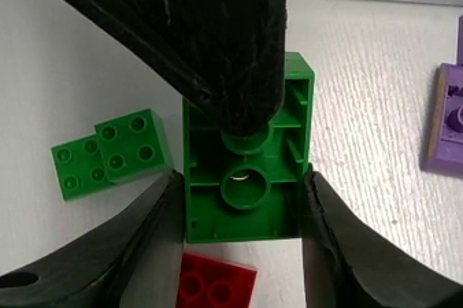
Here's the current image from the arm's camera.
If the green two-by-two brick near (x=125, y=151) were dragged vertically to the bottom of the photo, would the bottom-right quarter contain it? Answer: no
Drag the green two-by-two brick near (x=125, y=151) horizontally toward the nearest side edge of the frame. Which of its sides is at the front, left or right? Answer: left
